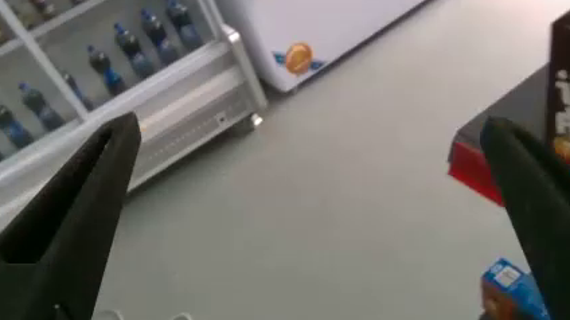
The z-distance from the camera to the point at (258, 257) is 4.4 feet.
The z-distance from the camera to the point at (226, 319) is 4.0 feet.
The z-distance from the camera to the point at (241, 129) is 6.0 feet.
